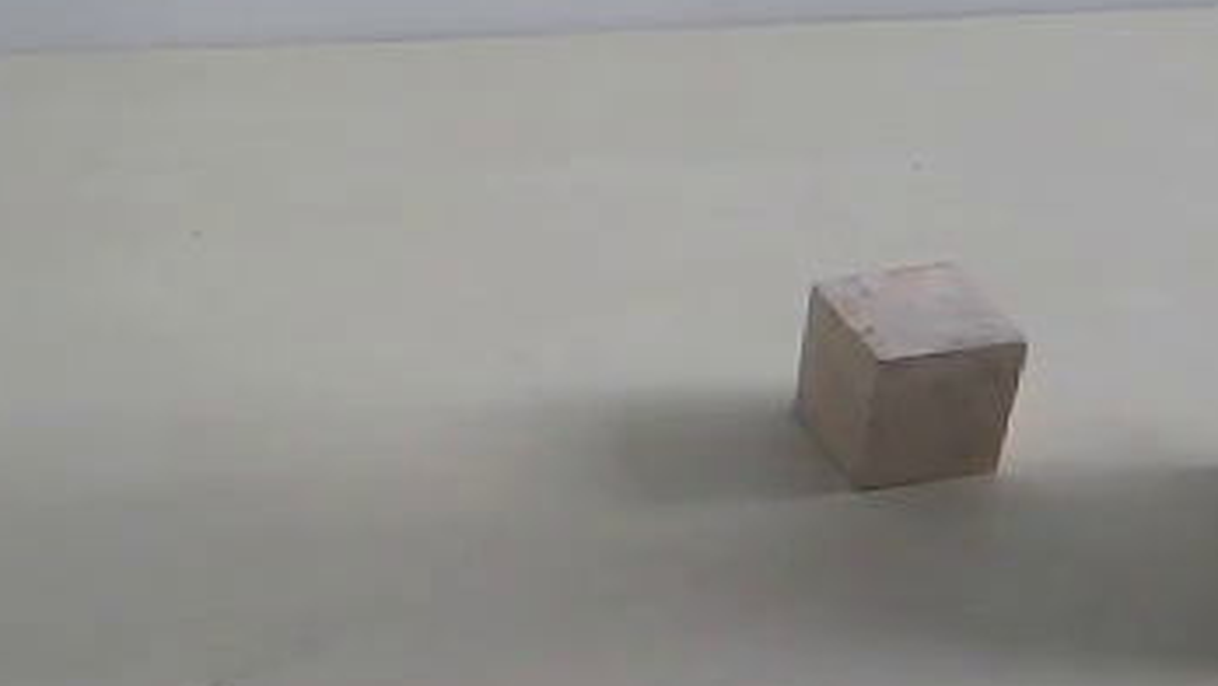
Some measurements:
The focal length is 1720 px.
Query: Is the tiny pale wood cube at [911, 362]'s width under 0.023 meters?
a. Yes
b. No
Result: b. No
